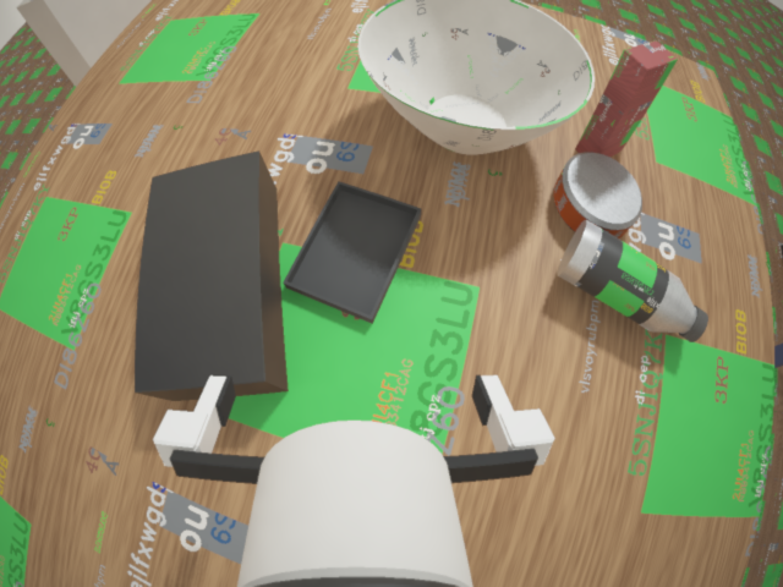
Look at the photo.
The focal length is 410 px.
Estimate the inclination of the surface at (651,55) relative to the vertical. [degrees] 90 deg
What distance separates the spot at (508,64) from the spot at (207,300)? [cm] 37.0 cm
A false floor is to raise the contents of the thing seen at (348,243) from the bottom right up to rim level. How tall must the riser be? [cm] 1.0 cm
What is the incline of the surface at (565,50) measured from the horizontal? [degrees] 69 deg
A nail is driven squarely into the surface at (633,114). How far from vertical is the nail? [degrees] 90 deg
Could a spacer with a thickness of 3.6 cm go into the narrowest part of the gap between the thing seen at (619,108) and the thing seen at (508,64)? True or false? false
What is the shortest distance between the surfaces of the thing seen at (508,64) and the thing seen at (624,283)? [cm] 7.7 cm
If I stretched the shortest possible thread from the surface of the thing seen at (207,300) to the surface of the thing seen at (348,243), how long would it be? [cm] 0.5 cm
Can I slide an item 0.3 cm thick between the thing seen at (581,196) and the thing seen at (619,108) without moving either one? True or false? true
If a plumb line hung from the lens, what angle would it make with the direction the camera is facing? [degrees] 20 deg
